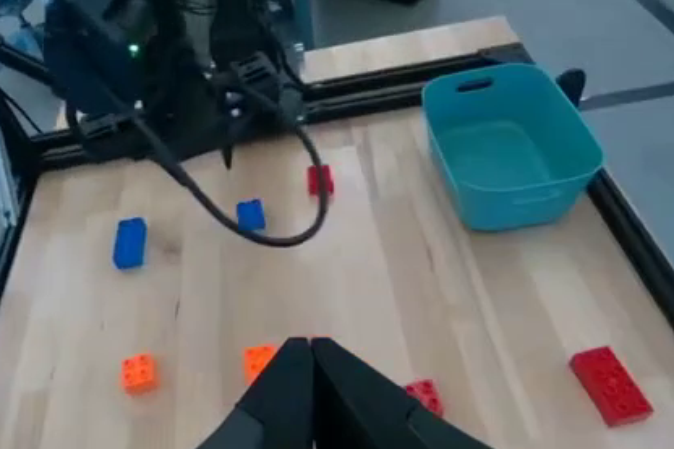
### Measured horizontally, which is nearer the left border of the photo: the red square block seen at (605, 378) or the square orange block seen at (140, 365)?
The square orange block

### Suppose the square orange block seen at (140, 365) was accidentally set down in the red square block seen at (605, 378)'s spot. To return it, should it go left or right in this view?
Left

